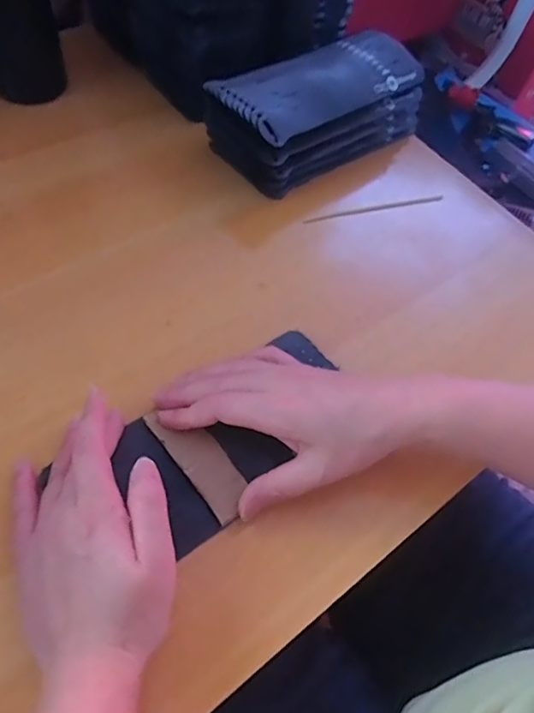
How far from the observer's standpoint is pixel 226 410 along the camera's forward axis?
31.7 centimetres

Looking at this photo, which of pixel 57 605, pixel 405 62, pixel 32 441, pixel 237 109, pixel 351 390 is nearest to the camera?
pixel 57 605

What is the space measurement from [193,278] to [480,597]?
0.324 metres

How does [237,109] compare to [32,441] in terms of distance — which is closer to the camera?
[32,441]

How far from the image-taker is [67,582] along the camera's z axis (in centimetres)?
25.3

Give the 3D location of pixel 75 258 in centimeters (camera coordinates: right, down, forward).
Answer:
(-15.1, -7.7, 41.8)

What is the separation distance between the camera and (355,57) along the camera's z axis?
51.9 centimetres

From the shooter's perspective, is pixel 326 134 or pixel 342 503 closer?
pixel 342 503

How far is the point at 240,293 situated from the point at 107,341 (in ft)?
0.352

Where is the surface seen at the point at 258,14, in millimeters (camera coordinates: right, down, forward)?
(-9, -353, 548)

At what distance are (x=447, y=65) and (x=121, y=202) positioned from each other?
1.098 meters

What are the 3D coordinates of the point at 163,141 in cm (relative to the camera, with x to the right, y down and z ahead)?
(-9.9, -20.4, 50.4)

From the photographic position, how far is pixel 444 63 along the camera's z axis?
1.237 meters

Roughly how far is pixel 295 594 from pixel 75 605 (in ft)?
0.398

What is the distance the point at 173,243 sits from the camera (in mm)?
441

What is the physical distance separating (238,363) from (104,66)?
44.6 cm

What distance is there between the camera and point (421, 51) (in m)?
1.390

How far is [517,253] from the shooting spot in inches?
18.55

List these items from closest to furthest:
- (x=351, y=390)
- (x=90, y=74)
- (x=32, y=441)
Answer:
(x=351, y=390) < (x=32, y=441) < (x=90, y=74)

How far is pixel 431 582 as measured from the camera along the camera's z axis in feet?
1.297

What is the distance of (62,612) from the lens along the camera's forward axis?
0.251 meters

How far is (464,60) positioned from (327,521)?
1229mm

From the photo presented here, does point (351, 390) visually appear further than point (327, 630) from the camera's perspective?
No
